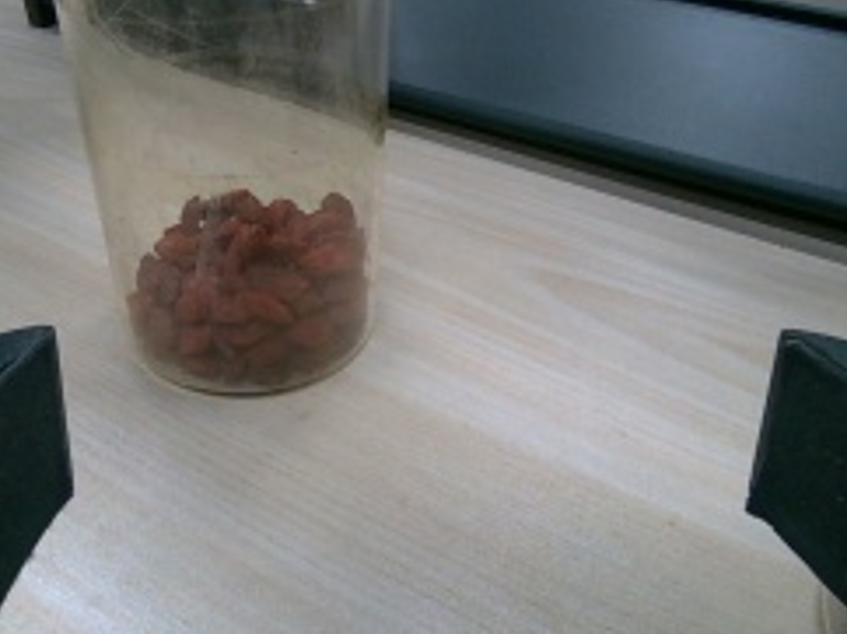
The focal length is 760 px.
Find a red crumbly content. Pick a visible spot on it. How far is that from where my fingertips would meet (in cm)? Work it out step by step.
Where the fingertips would meet: pixel (398, 349), depth: about 11.2 cm
Red crumbly content: pixel (250, 299), depth: about 16.3 cm
Forward = object depth - fingertip depth = 16.3 - 11.2 = 5.1 cm
Right of the fingertips: about -2.8 cm
Down from the fingertips: about -0.8 cm
Distance = sqrt(forward^2 + right^2 + down^2) = sqrt(5.1^2 + (-2.8)^2 + (-0.8)^2) = 5.9 cm
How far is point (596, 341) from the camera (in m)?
0.196
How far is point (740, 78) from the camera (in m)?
0.313
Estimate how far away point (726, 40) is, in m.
0.346
